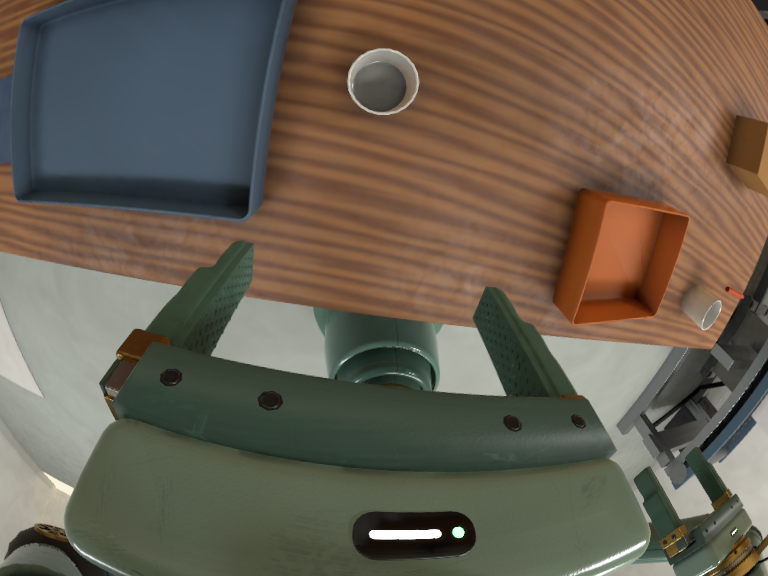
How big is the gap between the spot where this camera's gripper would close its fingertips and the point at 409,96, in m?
0.255

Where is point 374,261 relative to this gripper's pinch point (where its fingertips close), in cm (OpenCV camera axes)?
(-0.7, -3.4, 29.3)

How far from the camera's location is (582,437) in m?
0.062

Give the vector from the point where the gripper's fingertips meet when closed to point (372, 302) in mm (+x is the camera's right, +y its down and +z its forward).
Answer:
(-10, 24, 325)

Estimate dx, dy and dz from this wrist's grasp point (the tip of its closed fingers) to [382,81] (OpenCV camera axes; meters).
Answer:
(0.005, -0.237, 0.176)

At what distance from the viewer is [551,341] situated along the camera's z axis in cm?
158.4

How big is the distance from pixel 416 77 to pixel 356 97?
8.5cm

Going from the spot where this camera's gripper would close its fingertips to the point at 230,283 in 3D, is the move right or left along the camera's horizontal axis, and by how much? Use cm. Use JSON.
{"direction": "left", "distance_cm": 5.1}

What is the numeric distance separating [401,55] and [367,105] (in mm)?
84

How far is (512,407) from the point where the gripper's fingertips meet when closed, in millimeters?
97

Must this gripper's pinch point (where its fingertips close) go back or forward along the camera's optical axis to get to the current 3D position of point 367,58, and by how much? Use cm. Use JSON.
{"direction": "forward", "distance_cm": 13.4}

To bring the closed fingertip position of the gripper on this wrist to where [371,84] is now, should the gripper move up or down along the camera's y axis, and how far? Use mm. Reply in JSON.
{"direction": "up", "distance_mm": 233}

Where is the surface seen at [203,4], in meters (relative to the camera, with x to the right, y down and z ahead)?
(-0.218, -0.343, 0.248)

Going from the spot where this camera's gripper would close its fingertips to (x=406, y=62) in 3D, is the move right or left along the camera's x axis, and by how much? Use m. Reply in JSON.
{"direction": "right", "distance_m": 0.029}

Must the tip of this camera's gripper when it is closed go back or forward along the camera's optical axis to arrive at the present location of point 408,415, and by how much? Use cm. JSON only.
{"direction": "back", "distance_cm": 9.2}

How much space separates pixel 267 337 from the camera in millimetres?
1420

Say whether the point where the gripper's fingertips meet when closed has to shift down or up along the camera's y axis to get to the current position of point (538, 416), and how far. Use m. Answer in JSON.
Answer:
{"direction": "down", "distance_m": 0.032}

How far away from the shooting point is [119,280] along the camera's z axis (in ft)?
3.962

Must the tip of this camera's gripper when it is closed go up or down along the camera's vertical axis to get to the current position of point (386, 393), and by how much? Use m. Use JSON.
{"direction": "down", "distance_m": 0.024}

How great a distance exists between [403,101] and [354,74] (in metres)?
0.063
